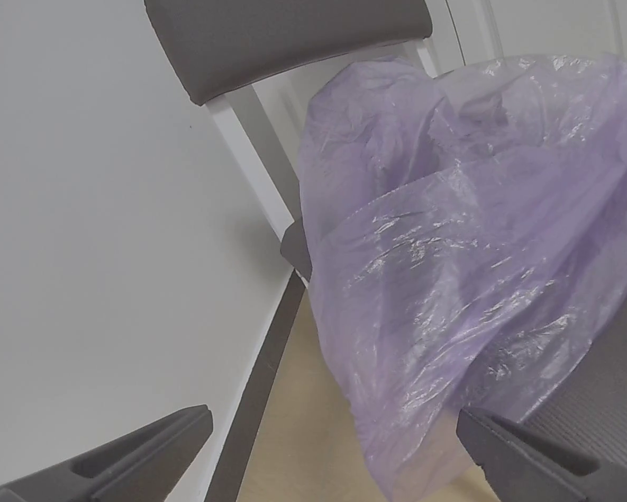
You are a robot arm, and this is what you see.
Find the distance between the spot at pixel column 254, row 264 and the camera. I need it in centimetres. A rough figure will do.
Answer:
77 cm
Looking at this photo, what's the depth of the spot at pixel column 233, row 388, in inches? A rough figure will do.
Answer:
23 in
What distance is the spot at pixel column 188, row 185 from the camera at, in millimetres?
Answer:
615 mm
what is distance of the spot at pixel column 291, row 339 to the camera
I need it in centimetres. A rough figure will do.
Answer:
81 cm
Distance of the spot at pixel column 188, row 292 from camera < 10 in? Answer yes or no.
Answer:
no
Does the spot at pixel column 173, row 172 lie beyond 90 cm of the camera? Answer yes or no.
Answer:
no
